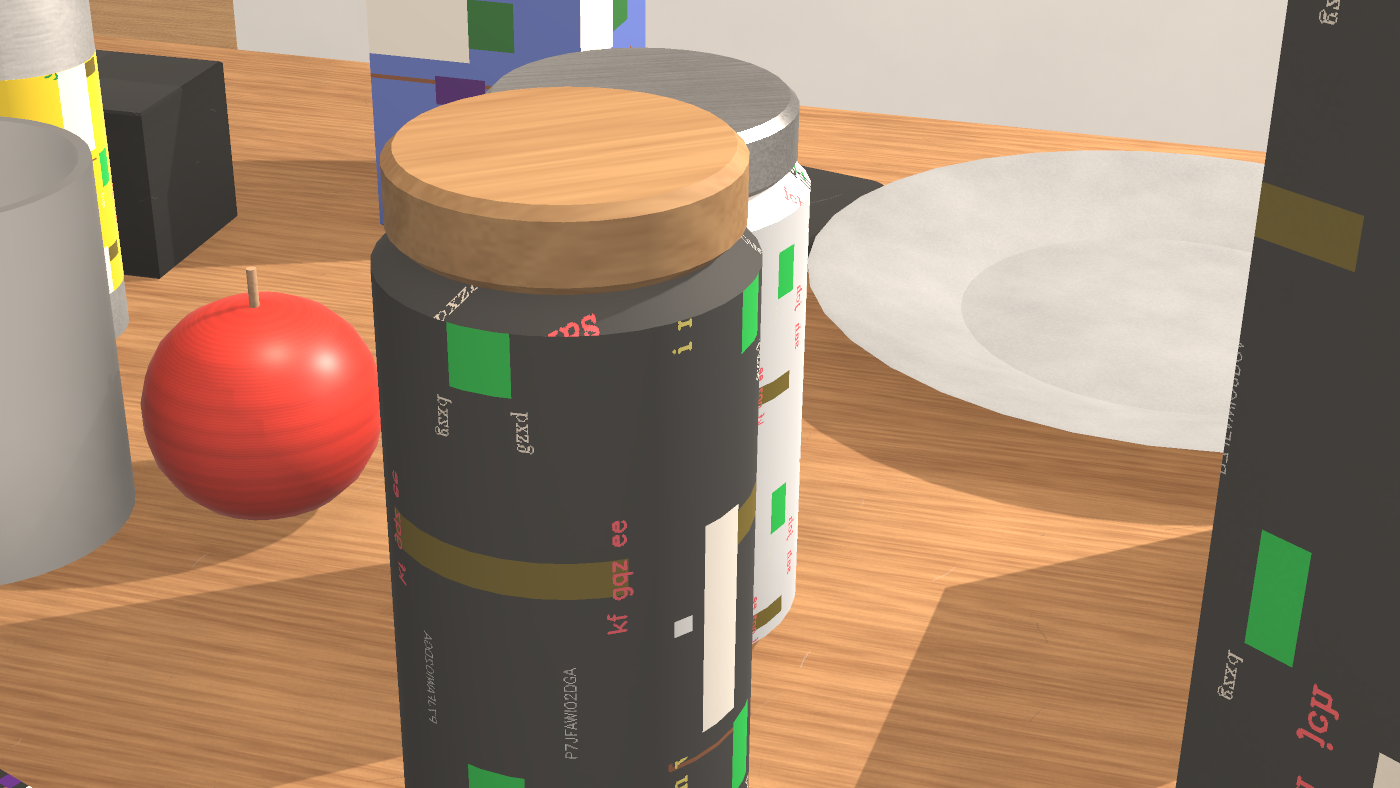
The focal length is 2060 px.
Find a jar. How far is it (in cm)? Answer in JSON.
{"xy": [570, 440], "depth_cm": 32.6}
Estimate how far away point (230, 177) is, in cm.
70.4
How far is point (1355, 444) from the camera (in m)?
0.26
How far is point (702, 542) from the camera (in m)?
0.35
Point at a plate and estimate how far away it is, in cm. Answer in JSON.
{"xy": [1056, 287], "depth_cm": 65.7}
